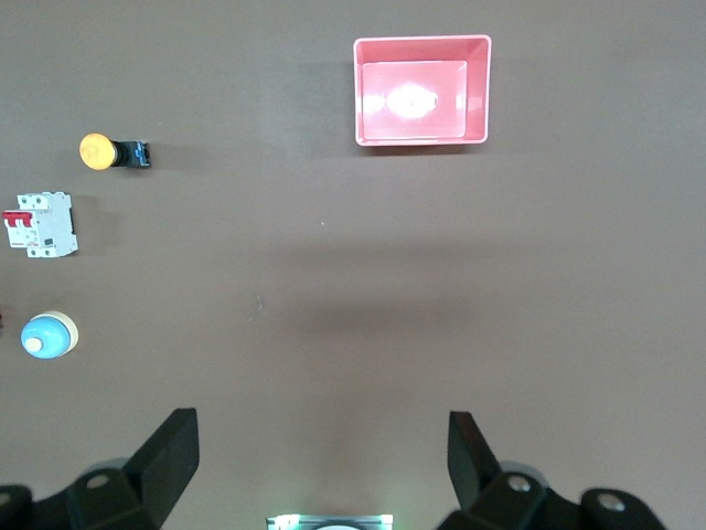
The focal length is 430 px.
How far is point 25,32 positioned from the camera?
1.676 feet

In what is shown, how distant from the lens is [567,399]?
2.022 ft

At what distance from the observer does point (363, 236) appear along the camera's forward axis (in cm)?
56.4

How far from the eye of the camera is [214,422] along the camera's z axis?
63.2cm

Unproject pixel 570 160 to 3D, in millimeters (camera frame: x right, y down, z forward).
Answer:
(273, -135, 539)

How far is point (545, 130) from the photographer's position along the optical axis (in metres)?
0.531

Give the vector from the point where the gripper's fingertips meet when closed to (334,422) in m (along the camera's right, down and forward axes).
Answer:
(-0.020, 0.170, 0.465)

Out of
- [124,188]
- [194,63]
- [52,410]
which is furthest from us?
[52,410]

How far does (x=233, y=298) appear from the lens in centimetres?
58.6

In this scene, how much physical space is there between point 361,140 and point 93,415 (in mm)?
561

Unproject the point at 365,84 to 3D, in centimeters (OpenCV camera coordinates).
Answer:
(1.2, -22.2, 51.9)

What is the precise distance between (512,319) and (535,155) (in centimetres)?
22.1

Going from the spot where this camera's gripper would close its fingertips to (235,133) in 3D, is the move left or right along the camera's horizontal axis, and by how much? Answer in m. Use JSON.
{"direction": "left", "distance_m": 0.141}

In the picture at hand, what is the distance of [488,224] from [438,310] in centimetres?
13.3

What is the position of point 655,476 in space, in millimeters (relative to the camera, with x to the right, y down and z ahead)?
(457, 320, 645)

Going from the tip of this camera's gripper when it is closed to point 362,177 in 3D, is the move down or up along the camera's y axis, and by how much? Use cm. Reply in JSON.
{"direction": "up", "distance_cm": 17.4}

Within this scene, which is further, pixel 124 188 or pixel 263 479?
pixel 263 479

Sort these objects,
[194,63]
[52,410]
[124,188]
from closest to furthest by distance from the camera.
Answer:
[194,63] < [124,188] < [52,410]

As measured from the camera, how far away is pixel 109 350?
607mm

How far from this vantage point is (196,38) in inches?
20.09

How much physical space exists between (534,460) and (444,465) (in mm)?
137

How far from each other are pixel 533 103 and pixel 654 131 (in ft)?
0.520

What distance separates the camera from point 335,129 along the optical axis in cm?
53.4

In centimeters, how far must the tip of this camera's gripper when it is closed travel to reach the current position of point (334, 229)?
41.4

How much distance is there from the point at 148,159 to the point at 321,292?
0.280 metres

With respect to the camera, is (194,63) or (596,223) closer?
(194,63)
